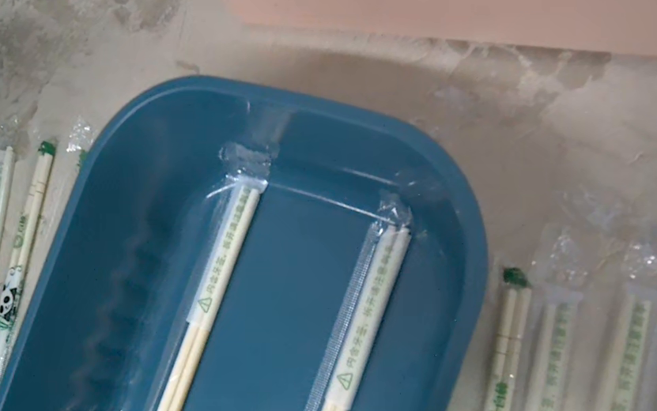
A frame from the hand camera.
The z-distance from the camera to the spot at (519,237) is 0.23 meters.
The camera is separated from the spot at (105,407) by 0.24 meters.
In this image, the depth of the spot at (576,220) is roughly 0.22 meters.
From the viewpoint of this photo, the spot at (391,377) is 0.22 meters away.
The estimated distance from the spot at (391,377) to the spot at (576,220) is 0.09 meters.
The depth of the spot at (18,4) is 0.36 meters.
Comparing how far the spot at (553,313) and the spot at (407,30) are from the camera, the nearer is the spot at (553,313).
